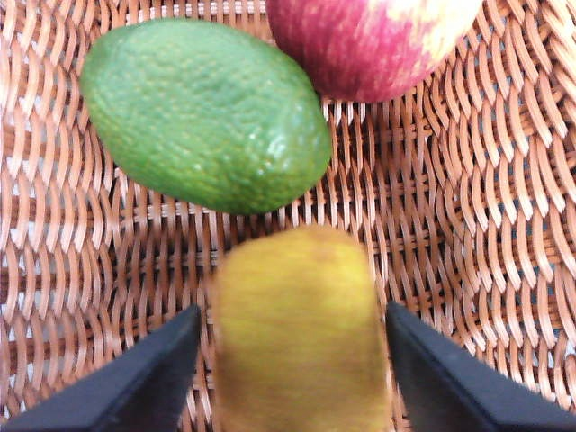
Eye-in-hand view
From the lens, the green fruit is about twelve centimetres away.
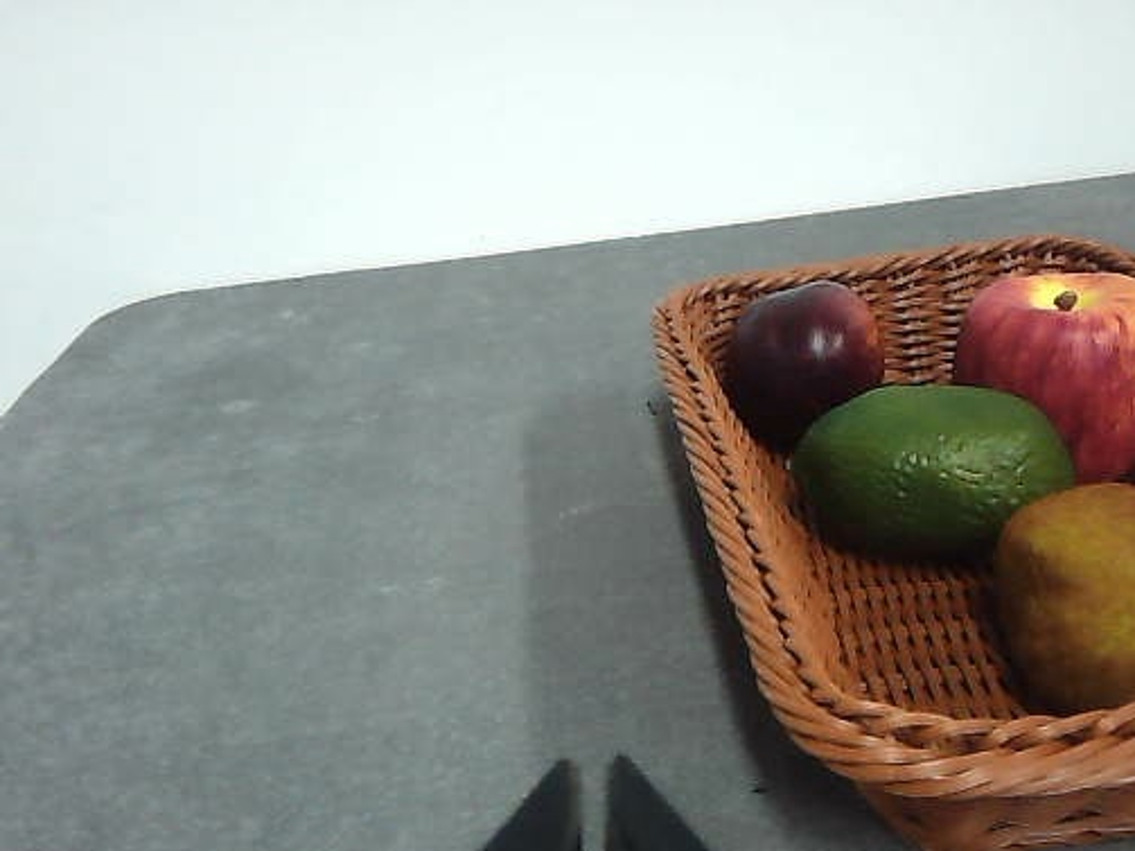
From the lens, the wicker basket is about twenty-nine centimetres away.
